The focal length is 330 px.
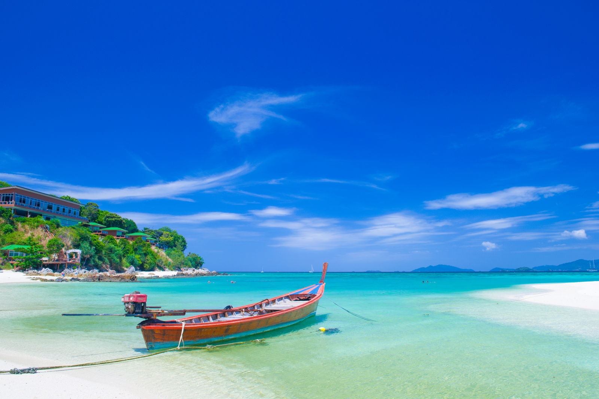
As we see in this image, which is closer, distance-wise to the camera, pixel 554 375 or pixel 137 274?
pixel 554 375

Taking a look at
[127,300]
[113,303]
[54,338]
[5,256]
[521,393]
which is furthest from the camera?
[5,256]

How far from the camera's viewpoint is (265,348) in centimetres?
1094

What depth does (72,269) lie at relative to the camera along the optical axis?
1887 inches

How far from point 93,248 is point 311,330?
5037 centimetres

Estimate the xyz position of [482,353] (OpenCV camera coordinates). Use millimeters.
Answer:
(5734, 4824, 10461)

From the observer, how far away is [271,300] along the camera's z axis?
54.2 ft

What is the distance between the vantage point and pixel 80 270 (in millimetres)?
46375

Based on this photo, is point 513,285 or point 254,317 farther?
point 513,285

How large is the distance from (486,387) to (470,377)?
728mm

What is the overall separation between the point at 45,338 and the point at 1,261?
39.2m

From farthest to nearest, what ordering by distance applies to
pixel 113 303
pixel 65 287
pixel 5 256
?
pixel 5 256 → pixel 65 287 → pixel 113 303

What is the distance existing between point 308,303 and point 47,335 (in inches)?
398

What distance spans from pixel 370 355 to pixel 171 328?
6.10 metres

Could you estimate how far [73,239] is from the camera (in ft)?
159

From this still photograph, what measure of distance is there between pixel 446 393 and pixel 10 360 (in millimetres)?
10857

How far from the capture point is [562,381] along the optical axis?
808cm

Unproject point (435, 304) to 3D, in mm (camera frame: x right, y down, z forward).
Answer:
(9380, 7271, 23062)

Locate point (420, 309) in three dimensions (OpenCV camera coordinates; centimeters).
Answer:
(745, 677, 2052)

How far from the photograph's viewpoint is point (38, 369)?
7.83 m

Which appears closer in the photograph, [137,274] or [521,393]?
[521,393]

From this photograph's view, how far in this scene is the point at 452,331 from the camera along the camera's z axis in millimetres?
13820

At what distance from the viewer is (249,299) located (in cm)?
2803
